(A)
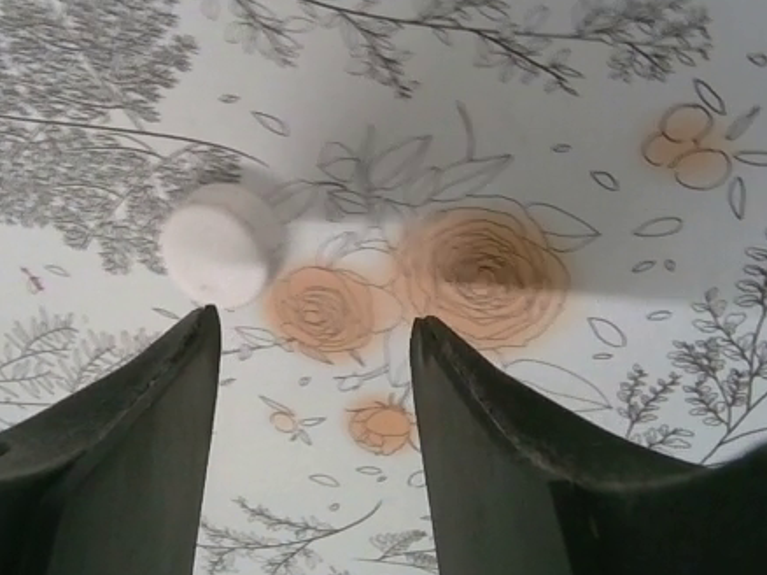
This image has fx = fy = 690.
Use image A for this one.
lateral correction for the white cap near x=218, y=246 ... left
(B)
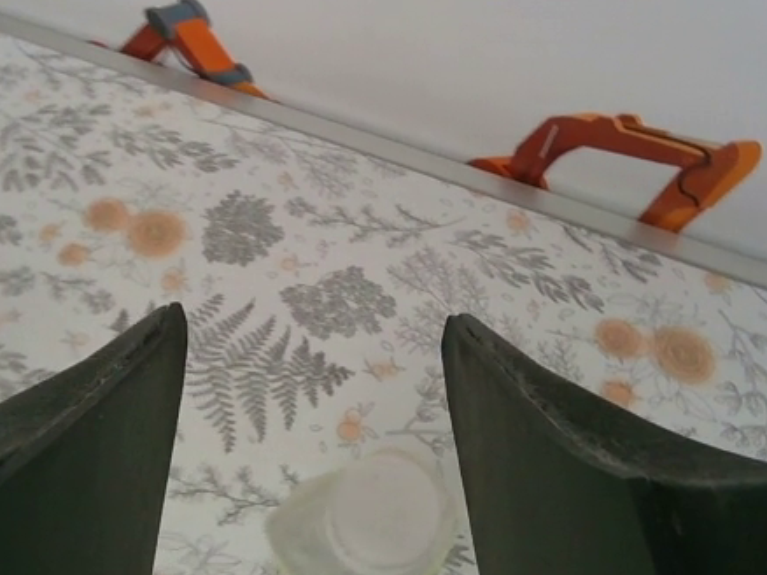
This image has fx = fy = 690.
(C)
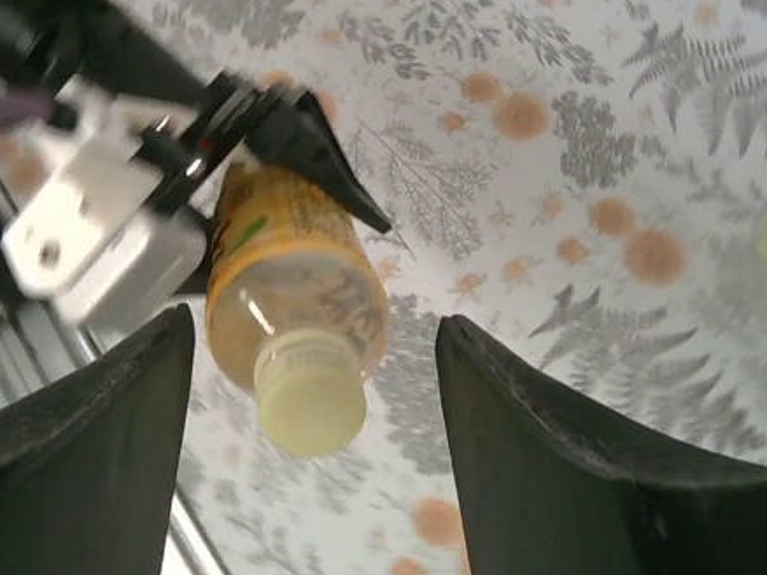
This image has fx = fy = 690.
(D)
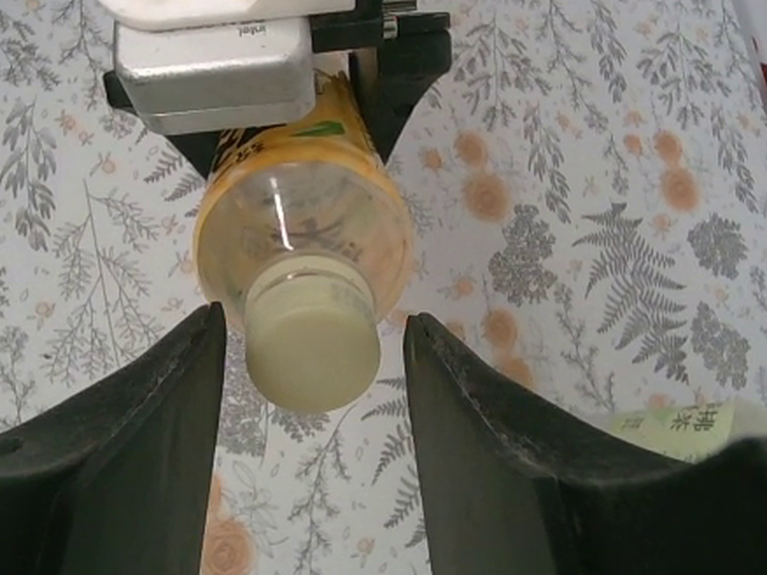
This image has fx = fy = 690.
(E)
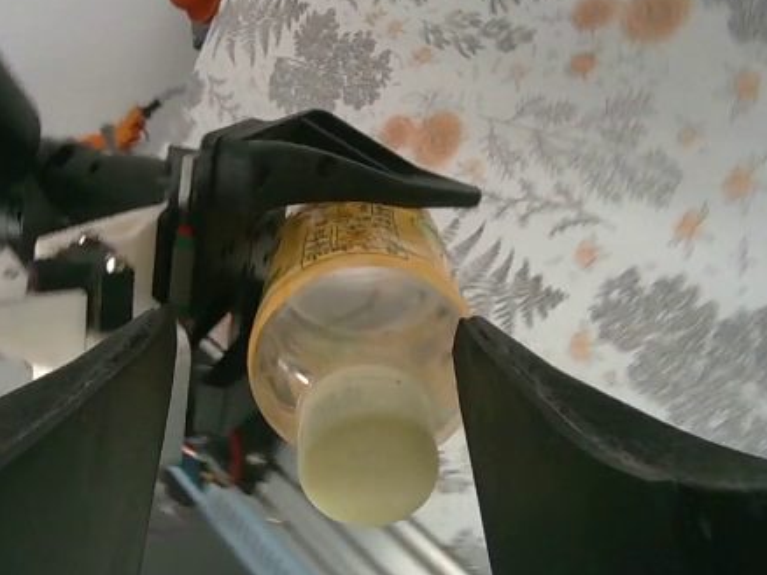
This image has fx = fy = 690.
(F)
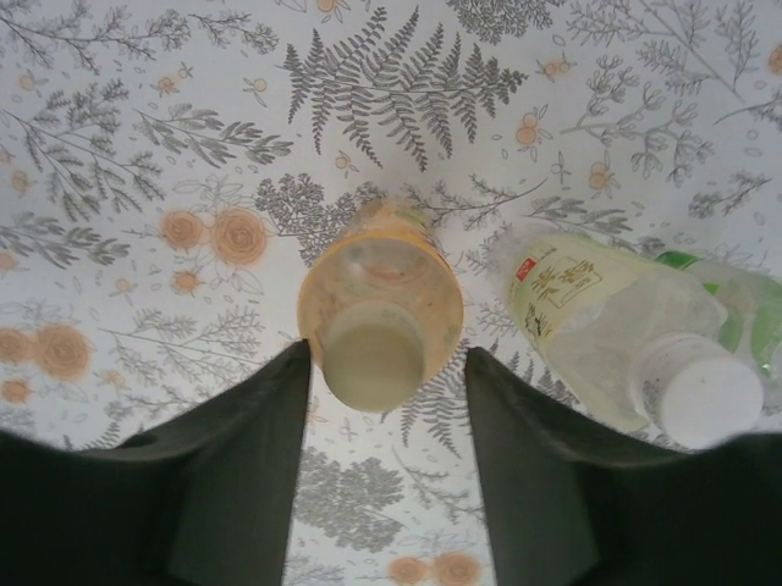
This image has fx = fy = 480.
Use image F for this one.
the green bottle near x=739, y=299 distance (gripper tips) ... 0.22 metres
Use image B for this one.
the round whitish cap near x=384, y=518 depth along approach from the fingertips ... 0.05 metres
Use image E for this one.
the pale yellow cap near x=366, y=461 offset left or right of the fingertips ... right: 0.01 metres
